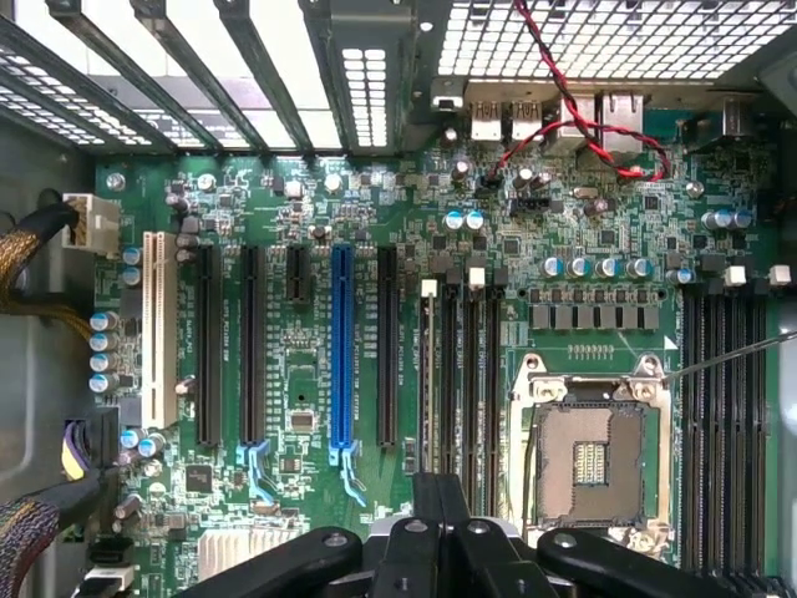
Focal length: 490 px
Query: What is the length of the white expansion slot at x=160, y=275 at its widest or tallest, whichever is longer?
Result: 84 mm
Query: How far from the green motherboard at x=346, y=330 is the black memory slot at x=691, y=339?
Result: 159 mm
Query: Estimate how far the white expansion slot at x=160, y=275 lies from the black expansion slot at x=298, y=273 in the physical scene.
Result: 59 mm
